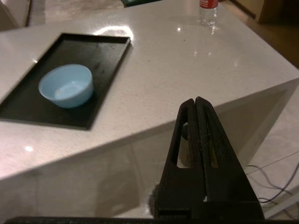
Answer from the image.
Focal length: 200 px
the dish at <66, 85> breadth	12.5 centimeters
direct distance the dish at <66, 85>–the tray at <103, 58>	13.6 centimeters
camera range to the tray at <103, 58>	60.3 centimeters
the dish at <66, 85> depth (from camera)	53.1 centimeters
